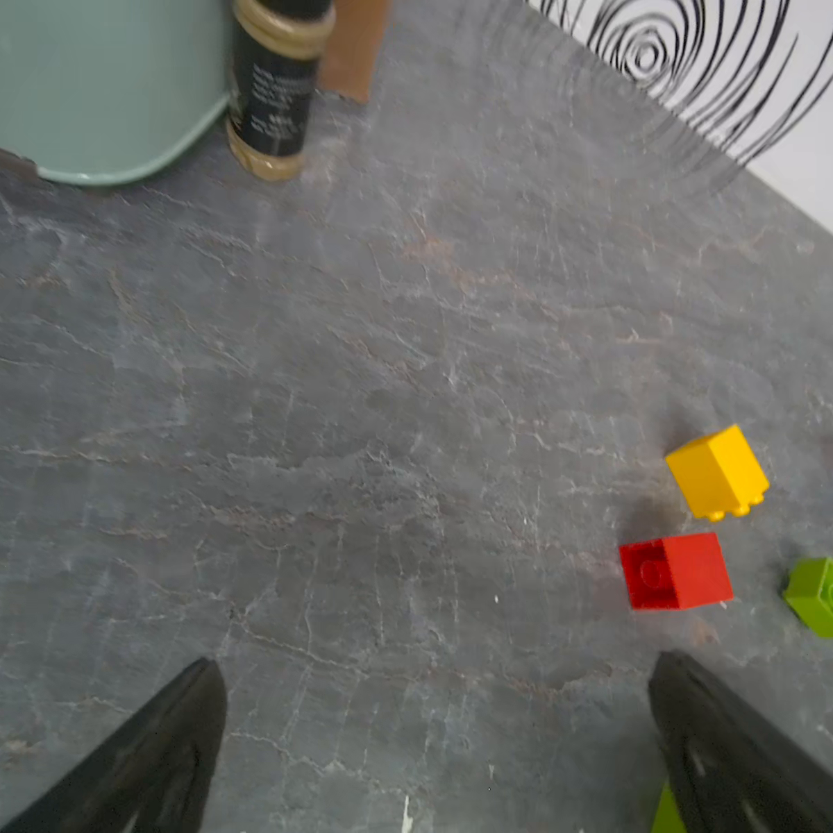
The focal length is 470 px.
- Relative to the hand, does the yellow brick at [717, 470] fall on the left or right?
- right
- Relative to the hand, does the green square at [823, 597] fall on the left or right?
- right
- How far in the gripper's pointing direction does the green square at [823, 597] lie beyond the fingertips? A rough figure will do.
- 141 mm
